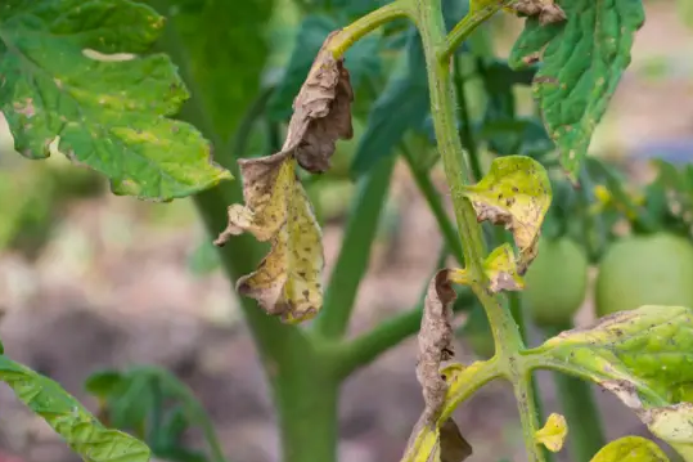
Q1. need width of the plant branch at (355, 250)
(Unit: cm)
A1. Approximately 1.4 cm.

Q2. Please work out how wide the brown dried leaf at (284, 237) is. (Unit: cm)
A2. The brown dried leaf at (284, 237): about 3.4 cm.

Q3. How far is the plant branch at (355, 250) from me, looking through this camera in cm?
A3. It's about 102.8 cm away.

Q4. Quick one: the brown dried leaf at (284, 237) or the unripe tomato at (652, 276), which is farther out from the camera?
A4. the unripe tomato

